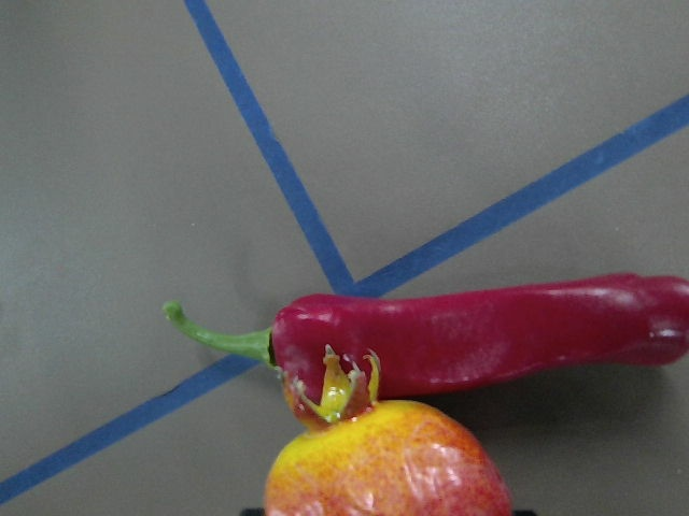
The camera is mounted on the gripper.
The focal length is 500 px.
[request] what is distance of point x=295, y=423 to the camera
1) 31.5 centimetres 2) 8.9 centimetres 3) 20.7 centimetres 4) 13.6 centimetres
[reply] 3) 20.7 centimetres
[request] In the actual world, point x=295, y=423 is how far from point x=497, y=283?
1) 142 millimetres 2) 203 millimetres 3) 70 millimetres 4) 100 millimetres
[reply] 4) 100 millimetres
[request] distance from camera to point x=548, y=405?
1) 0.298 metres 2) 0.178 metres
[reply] 2) 0.178 metres
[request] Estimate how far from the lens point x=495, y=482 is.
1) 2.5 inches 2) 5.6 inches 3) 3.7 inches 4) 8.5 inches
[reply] 2) 5.6 inches
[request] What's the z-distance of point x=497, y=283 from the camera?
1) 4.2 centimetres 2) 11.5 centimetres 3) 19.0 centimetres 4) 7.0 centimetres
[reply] 3) 19.0 centimetres
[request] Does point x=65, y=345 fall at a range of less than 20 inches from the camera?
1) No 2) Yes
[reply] 2) Yes
